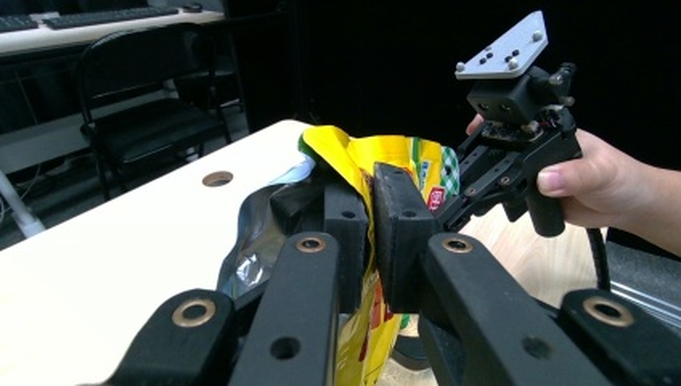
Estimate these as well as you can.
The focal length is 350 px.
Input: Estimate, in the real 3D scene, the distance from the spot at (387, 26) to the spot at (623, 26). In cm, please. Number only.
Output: 68.4
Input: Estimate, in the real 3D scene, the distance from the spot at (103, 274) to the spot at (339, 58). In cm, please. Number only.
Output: 124.4
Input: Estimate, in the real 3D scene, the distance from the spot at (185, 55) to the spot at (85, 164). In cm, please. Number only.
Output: 109.5
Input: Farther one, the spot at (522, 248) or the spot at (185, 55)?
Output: spot at (185, 55)
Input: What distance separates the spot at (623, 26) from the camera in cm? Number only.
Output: 84.9
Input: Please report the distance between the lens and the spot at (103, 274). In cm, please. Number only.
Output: 40.0
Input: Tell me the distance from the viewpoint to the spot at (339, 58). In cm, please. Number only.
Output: 142.9
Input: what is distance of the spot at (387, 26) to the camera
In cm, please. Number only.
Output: 124.5
